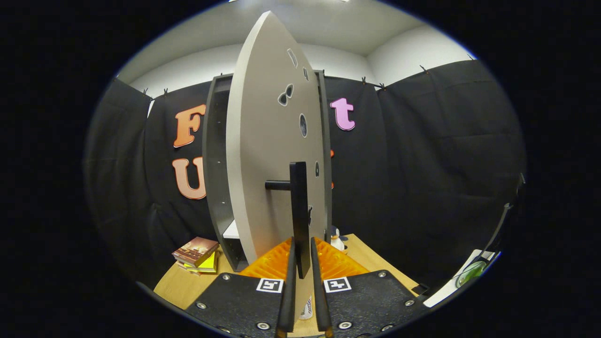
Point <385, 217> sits 99.9 cm from the camera.
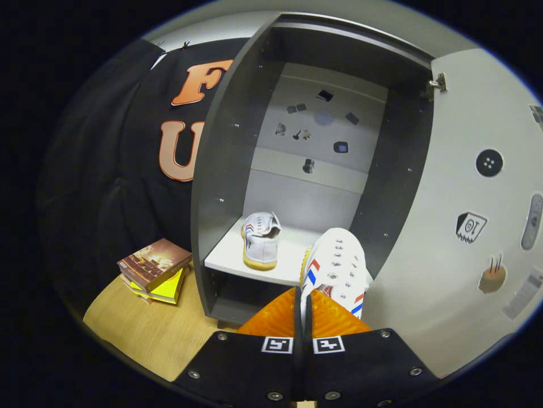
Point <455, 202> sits 14.6 cm from the camera.
